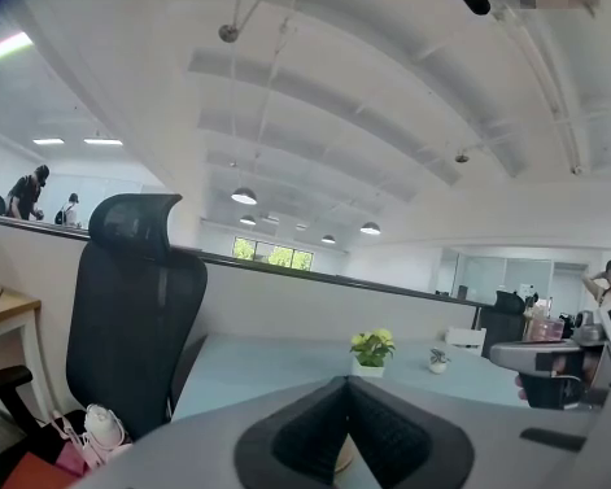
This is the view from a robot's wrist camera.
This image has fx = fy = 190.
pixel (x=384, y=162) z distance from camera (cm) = 379.1
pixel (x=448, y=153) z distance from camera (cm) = 297.0
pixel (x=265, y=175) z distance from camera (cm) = 496.6
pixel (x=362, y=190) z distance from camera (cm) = 467.2
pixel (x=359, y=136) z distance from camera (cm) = 342.9
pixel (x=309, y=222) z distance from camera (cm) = 561.2
